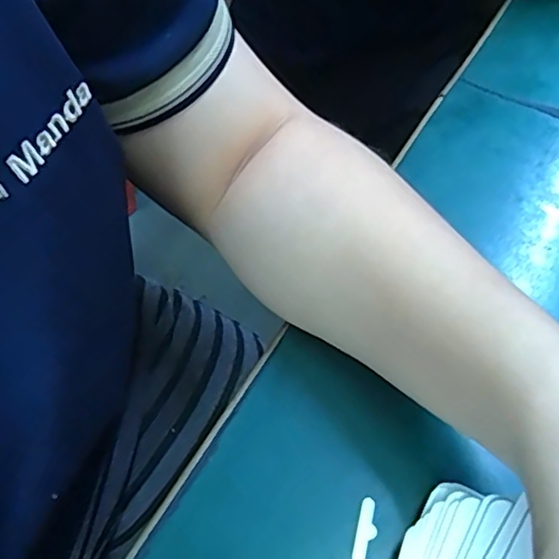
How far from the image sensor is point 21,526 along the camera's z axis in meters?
0.237

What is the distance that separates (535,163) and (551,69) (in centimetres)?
8.2

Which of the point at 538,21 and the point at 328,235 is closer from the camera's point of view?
the point at 328,235

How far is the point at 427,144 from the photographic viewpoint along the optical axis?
1.198 feet

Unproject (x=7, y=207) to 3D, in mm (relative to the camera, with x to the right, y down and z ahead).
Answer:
(-86, -22, 193)

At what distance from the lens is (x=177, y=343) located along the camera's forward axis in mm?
438

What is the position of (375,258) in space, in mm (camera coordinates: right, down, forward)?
(37, -8, 228)

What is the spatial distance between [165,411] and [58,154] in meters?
0.244

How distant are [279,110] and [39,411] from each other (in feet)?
0.574

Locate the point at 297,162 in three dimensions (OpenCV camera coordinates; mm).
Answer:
(8, -52, 270)

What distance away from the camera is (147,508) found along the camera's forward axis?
15.90 inches

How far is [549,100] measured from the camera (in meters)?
0.373

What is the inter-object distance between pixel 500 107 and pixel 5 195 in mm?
301

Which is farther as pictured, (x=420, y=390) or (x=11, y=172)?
(x=420, y=390)

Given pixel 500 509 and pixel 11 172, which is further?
pixel 500 509

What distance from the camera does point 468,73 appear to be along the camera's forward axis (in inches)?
15.52

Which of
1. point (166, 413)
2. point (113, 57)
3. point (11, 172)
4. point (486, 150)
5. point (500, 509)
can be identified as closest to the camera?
point (11, 172)

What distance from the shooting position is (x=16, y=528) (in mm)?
235

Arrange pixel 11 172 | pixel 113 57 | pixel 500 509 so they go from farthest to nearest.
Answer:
1. pixel 113 57
2. pixel 500 509
3. pixel 11 172

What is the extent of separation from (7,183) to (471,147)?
0.875ft

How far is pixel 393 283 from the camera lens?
0.726ft

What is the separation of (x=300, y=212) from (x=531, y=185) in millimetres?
159

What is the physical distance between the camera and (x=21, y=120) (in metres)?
0.184
